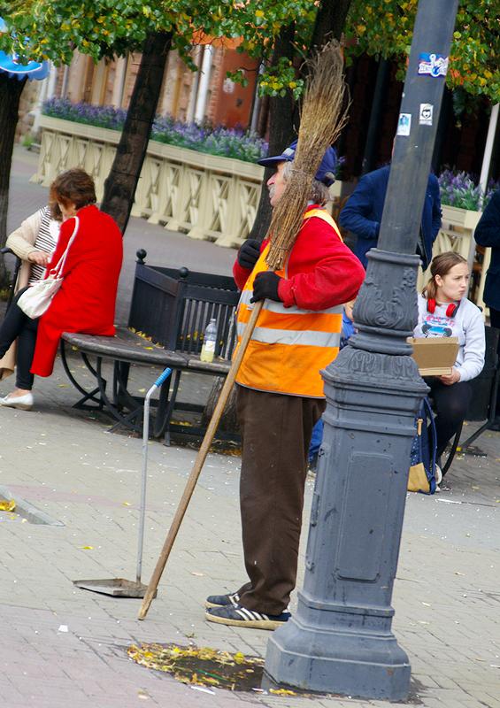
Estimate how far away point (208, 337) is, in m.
17.796
